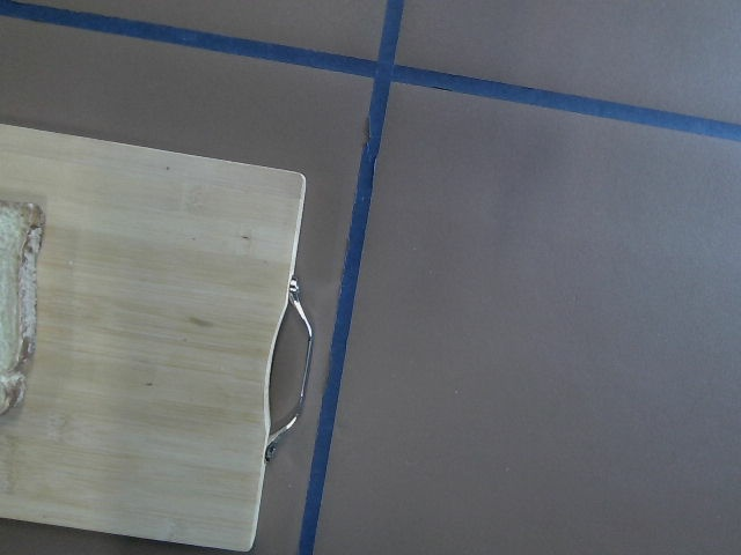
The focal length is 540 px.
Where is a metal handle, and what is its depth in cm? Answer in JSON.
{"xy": [294, 291], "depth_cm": 33.6}
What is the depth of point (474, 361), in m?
0.35
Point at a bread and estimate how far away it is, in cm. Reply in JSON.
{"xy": [21, 219], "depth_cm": 32.0}
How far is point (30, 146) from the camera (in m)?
0.32
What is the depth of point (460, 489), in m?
0.35
